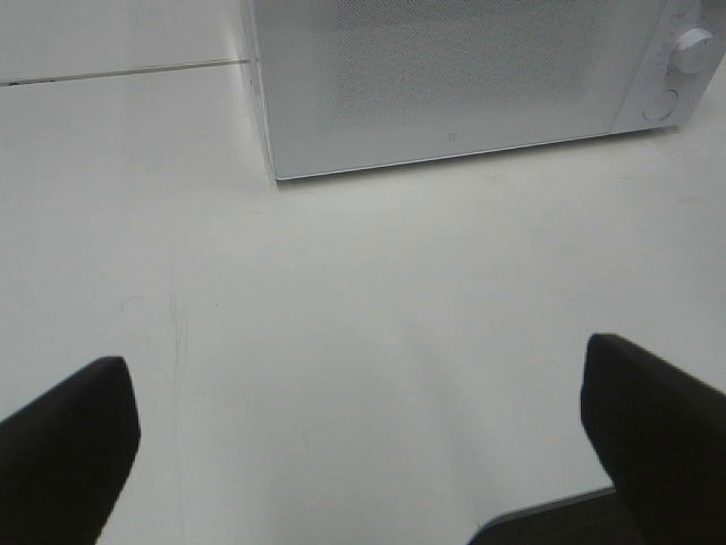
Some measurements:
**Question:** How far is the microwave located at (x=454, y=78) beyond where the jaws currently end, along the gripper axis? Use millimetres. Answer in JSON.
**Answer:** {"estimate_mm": 412}

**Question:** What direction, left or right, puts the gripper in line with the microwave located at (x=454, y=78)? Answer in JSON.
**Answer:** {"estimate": "right"}

